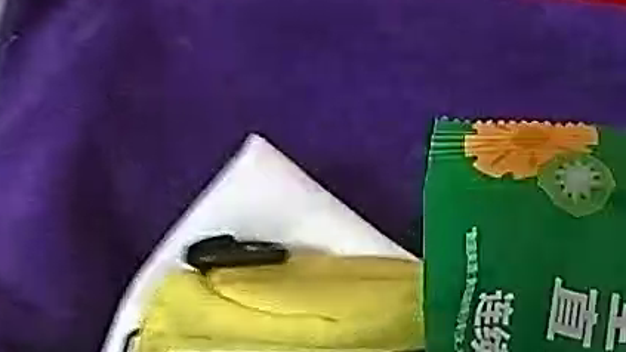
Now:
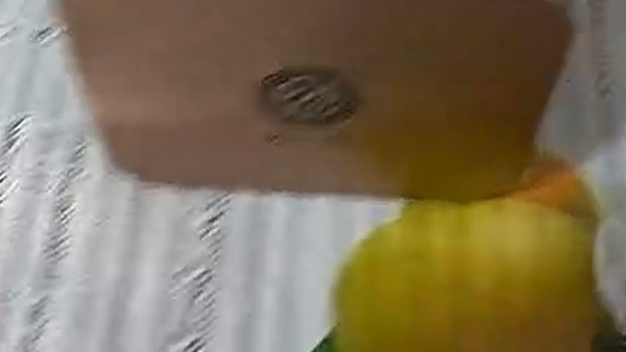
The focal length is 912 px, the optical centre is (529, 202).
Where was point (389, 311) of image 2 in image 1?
out of view
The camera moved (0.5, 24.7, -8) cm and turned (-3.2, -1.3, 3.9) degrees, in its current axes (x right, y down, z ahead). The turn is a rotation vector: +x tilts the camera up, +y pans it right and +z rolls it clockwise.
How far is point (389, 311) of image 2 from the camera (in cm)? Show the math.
Match in image 1: out of view, so can't triangulate
Estimated depth ≈ 16.6 cm
